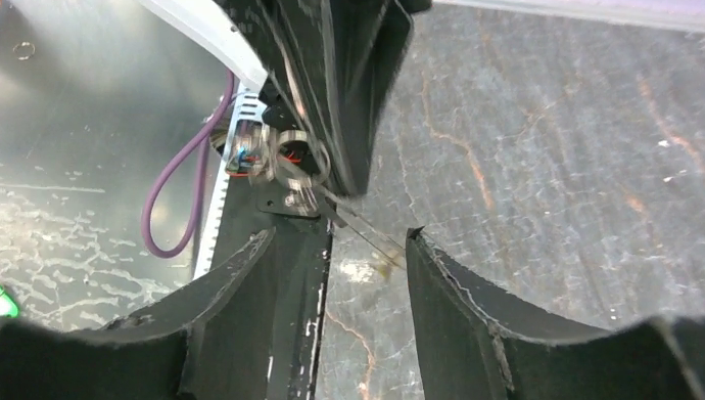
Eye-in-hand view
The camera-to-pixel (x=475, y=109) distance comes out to 52.7 centimeters.
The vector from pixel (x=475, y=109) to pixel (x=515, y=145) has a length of 6.3 centimeters.
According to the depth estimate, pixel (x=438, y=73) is 54.3 centimeters from the camera.
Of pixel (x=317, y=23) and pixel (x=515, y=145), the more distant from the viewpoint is pixel (x=515, y=145).
